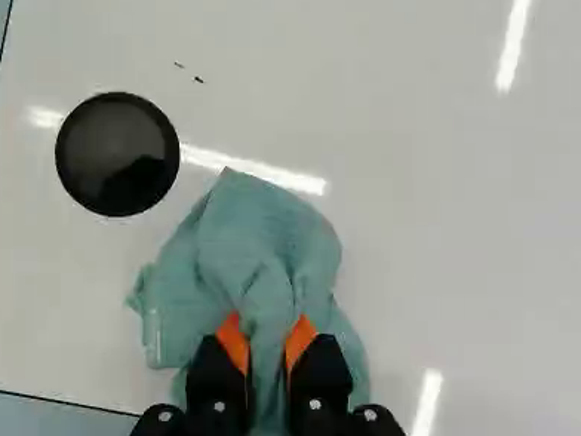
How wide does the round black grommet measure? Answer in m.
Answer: 0.090m.
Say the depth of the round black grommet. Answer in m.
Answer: 0.259m.
